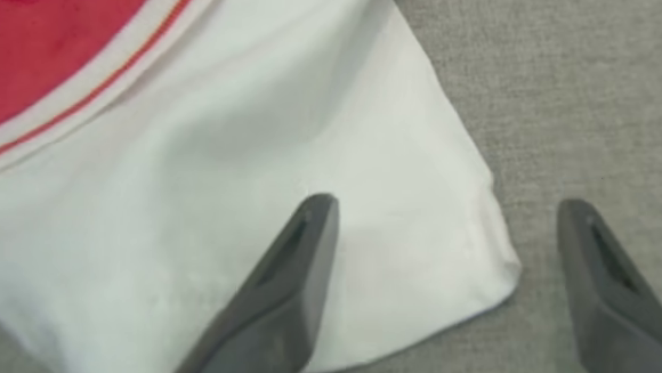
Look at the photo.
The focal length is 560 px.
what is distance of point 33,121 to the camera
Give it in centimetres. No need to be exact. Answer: Around 13 cm
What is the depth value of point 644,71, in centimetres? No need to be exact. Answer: Around 12 cm
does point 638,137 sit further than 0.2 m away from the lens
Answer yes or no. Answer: No
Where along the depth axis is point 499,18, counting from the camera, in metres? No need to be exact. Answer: Around 0.14 m
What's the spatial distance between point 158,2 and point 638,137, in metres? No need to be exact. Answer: Around 0.11 m
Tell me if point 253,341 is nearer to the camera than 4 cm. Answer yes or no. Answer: No
